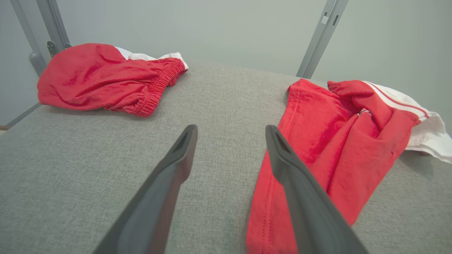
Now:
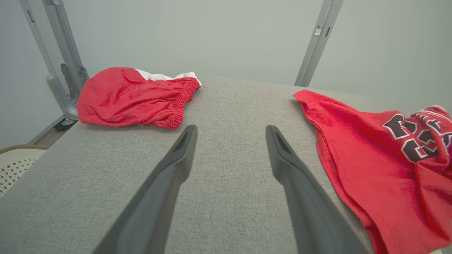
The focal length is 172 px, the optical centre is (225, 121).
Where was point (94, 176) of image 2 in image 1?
[41, 168]
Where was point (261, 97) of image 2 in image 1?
[256, 86]
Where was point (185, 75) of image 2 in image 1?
[169, 56]
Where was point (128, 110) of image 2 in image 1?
[93, 92]
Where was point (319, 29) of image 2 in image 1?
[326, 16]
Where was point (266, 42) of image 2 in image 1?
[268, 27]
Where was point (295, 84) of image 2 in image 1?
[297, 74]
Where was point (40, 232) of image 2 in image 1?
out of view
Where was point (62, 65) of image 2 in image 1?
[48, 43]
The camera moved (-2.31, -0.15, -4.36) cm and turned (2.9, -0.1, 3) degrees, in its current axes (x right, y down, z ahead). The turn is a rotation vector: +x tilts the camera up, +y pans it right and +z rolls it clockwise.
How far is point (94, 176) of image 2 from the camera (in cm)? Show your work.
In image 1: (41, 168)
Lens distortion: too large to triangulate
Estimated depth ≈ 20.6 cm
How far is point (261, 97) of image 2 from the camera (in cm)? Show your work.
In image 1: (256, 86)
Lens distortion: small
With the camera's turn undone = (256, 86) rotated by (-2.9, 0.1, -3) degrees = (254, 93)
Parallax in x = 254 - 261 = -7 px, too small to triangulate
Estimated depth ≈ 38.7 cm
